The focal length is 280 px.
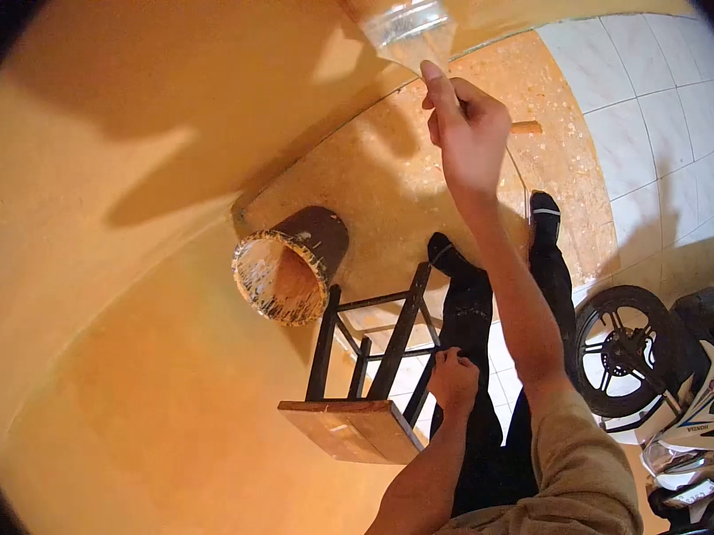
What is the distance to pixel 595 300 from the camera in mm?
772

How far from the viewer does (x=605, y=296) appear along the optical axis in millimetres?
760

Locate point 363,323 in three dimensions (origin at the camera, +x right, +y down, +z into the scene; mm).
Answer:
(25, 226, 1112)

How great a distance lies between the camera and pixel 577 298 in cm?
77.3

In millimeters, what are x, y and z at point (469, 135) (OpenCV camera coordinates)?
(84, -101, 180)

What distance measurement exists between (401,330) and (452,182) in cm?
54.4

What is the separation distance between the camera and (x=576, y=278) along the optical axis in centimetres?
73.8

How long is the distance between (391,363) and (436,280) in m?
0.402

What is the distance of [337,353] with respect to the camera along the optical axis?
3.941 feet

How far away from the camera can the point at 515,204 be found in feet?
2.378

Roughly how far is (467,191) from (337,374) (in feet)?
3.644

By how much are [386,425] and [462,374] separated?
20.0cm

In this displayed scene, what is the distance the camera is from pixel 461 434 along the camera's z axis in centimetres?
33.1

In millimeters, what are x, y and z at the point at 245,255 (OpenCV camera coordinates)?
(-319, -37, 748)

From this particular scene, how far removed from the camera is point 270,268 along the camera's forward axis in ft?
2.825

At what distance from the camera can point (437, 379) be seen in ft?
1.561
